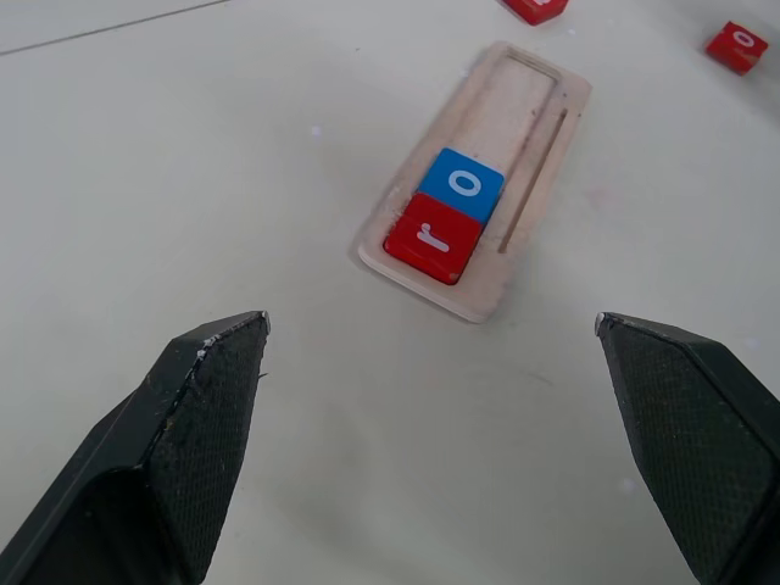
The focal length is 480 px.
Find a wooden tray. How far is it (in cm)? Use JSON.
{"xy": [513, 115], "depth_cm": 24.9}
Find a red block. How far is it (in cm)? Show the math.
Position in the image: (735, 48)
Endpoints: (725, 65), (748, 31)
Span in pixels = √((748 - 725)² + (65 - 31)²) = 41 px
Real span ≈ 2.5 cm
Depth = focal length × real span / span in pixels = 480 × 2.5 / 41 = 29.3 cm
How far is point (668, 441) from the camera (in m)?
0.08
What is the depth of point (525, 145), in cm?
23.8
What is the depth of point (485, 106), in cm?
24.8
